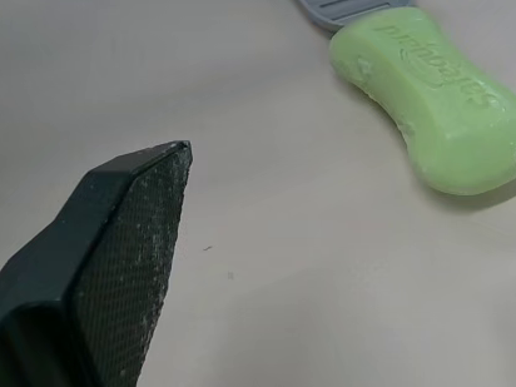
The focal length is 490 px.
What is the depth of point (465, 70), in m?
0.177
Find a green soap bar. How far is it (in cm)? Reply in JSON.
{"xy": [462, 123], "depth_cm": 16.1}
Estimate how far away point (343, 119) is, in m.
0.193
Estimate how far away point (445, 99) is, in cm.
16.8
